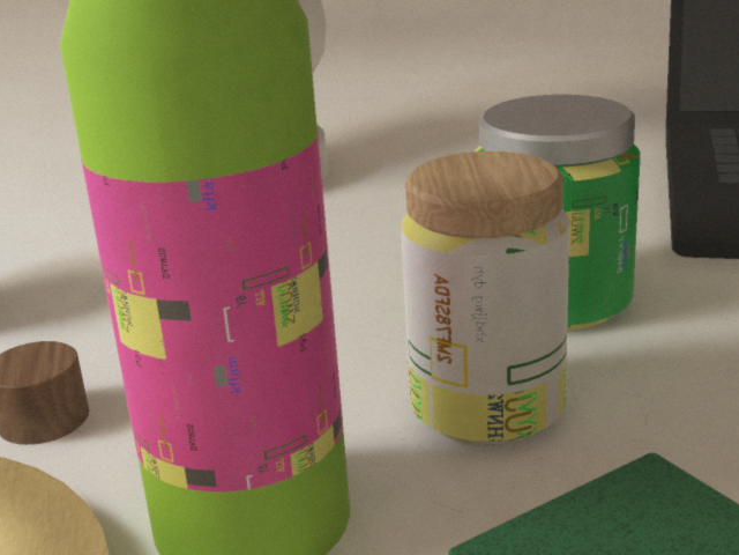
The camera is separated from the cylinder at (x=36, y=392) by 0.44 metres.
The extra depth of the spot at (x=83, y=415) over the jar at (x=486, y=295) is 0.07 metres.
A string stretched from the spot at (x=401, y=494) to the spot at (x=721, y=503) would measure 0.12 metres.
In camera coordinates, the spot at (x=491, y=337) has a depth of 0.40 metres.
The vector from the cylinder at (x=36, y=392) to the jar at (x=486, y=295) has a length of 0.20 metres.
